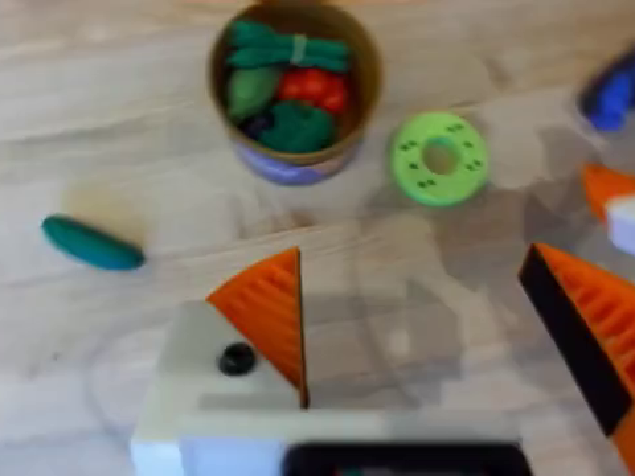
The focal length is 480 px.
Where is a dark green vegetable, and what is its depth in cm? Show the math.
Location: (86, 243)
Endpoints: (43, 225), (139, 266)
Apparent span = √((139 − 43)² + (266 − 225)²) = 104 px
True span ≈ 8.9 cm
Distance = focal length × true span ÷ apparent span = 480 × 8.9 ÷ 104 = 41.1 cm
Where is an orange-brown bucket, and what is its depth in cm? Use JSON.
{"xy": [304, 169], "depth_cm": 39.9}
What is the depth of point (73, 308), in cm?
43.0
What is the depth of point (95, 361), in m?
0.421
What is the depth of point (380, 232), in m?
0.451
